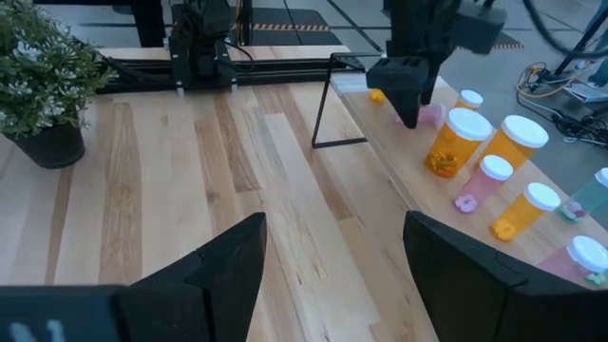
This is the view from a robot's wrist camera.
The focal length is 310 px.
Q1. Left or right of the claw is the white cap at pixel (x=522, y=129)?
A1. Right.

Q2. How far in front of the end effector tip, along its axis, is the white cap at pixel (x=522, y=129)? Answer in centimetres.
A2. 21.9 centimetres.

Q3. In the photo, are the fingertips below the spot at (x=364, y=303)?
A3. No.

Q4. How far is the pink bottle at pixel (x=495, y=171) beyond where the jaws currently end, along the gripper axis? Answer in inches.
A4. 6.3 inches.

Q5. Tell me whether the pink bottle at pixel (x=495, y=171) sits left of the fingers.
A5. No.

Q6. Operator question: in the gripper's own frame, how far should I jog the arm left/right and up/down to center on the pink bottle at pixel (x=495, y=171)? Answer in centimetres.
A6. 15.6 centimetres right and 3.9 centimetres down.

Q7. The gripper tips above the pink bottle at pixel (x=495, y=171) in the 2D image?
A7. No.

